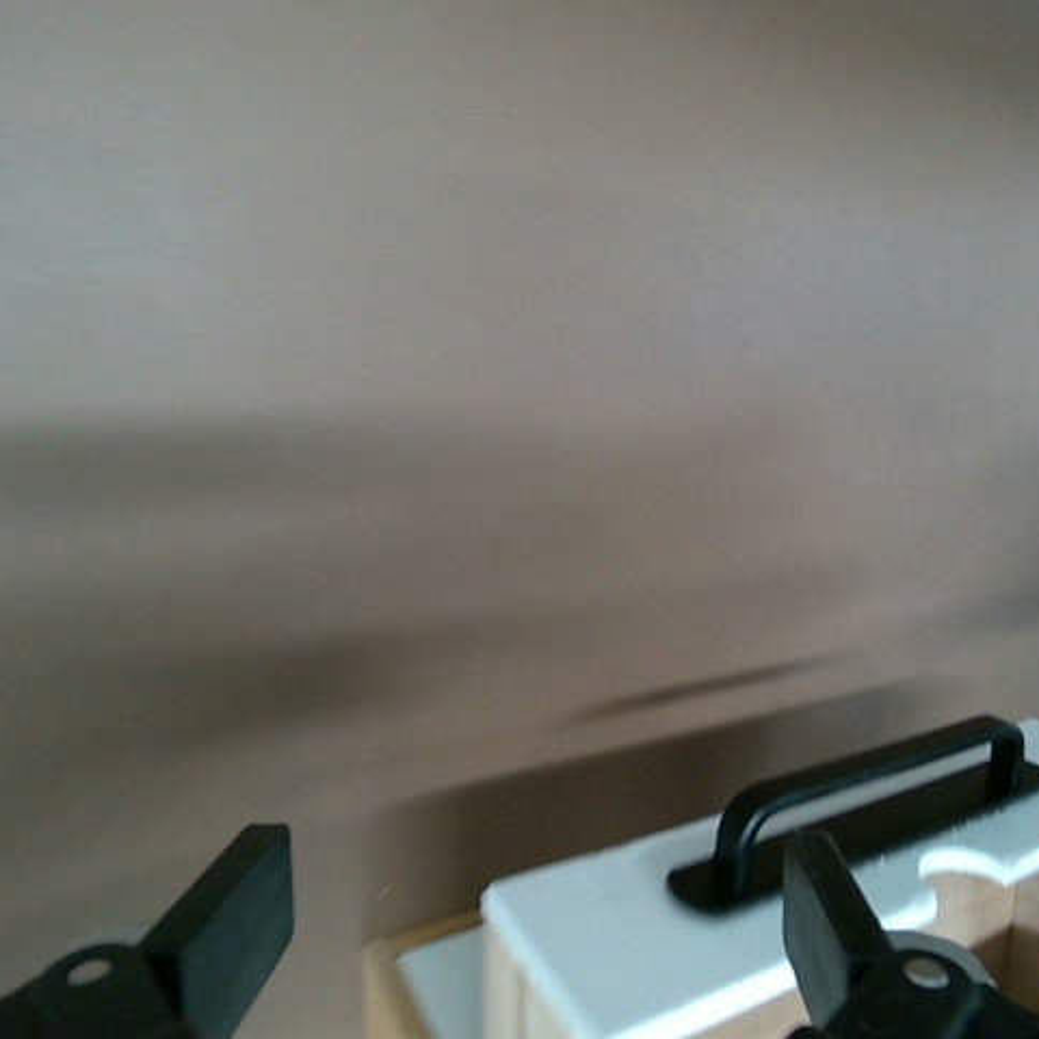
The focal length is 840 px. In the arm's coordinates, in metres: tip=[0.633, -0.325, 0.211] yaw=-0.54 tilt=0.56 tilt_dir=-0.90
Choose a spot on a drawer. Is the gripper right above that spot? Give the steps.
Drawer: pixel (628, 921)
Going straight down, the gripper lands at: (300, 560)
Gap right in the image ~ 0.069 m
Gap up in the image ~ -0.106 m
Image right, in the arm's axes = (cos(yaw), sin(yaw)) = (cos(-0.54), sin(-0.54)) = (0.858, -0.514)
Image up, in the arm's axes = (-sin(yaw), cos(yaw)) = (0.514, 0.858)
Move = gap right * image right + gap up * image up = 0.069 * (0.858, -0.514) + (-0.106) * (0.514, 0.858) = (0.005, -0.126) m
Target = tip + move = (0.633, -0.325) + (0.005, -0.126) = (0.638, -0.451) m
Length of the move = sqrt(0.005**2 + (-0.126)**2) = 0.126 m
Lined up (within 0.02 m)? 0.126 >= 0.02, so no
